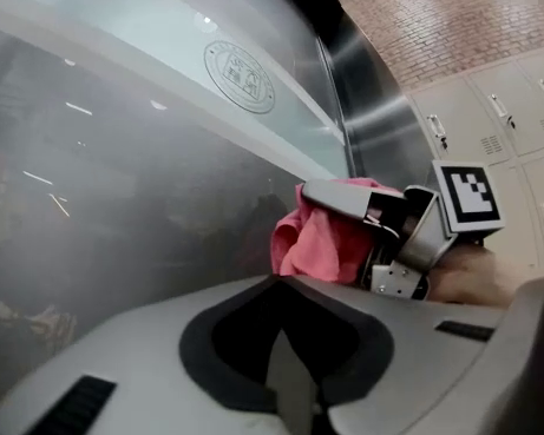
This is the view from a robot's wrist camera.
Which of these is closer to the viewer: the spot at pixel x=170, y=47 or the spot at pixel x=312, y=138? Reply in plain English. Pretty sure it's the spot at pixel x=170, y=47.
please estimate depth for the spot at pixel x=240, y=73
Reply in plain English. I'd say 19.5 centimeters.
Could you estimate how far the spot at pixel x=110, y=164 is from the camera? Reply in plain English. Close to 9.2 centimeters.
